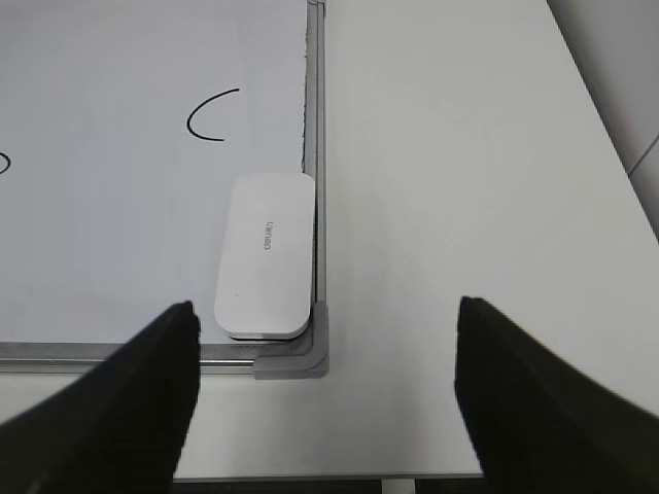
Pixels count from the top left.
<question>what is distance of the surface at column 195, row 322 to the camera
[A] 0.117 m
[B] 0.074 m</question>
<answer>[A] 0.117 m</answer>
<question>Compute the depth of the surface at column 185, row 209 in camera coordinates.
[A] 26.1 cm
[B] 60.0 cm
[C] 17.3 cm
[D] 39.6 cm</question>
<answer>[D] 39.6 cm</answer>
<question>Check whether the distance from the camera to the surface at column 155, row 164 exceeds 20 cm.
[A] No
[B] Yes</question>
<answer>[B] Yes</answer>
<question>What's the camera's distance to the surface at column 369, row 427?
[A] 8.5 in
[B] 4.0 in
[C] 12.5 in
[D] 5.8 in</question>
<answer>[C] 12.5 in</answer>
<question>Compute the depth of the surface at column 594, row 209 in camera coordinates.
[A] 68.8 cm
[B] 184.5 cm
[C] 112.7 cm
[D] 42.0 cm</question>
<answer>[D] 42.0 cm</answer>
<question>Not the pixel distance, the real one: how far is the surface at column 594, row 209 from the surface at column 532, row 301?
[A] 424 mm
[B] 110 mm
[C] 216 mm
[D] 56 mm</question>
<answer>[B] 110 mm</answer>
